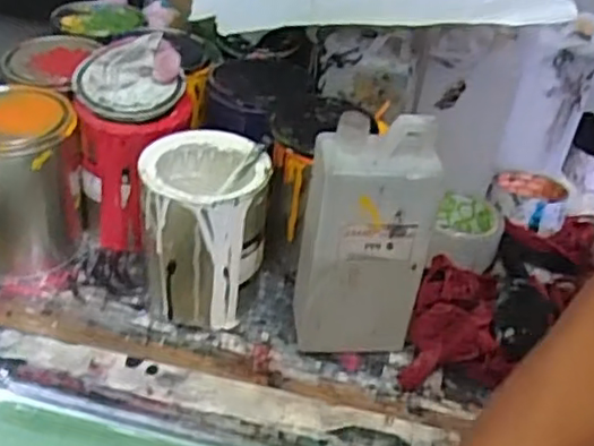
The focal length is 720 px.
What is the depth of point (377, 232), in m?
0.566
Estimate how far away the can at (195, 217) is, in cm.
64.4
